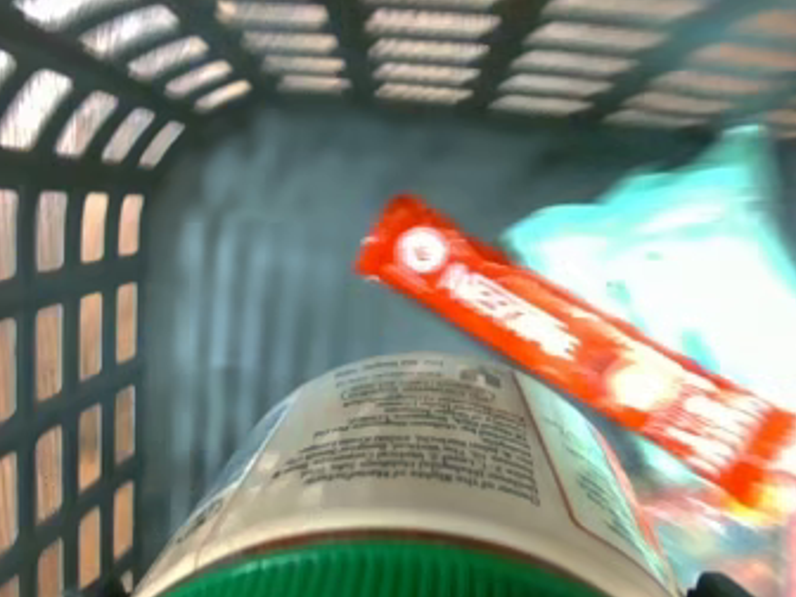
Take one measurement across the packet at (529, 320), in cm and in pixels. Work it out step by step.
True size ≈ 15.0 cm
Edges: (373, 230), (771, 460)
Size in the image = sqrt((771 - 373)^2 + (460 - 230)^2) = 460 px
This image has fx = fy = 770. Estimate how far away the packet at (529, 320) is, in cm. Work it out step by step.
Distance from the camera = focal length * true size / size in the image = 770 * 15.0 / 460 = 25.1 cm
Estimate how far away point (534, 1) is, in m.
0.14
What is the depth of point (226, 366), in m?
0.28
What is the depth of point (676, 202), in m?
0.24
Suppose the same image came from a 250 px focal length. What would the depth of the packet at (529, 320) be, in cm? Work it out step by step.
Distance from the camera = focal length * true size / size in the image = 250 * 15.0 / 460 = 8.2 cm
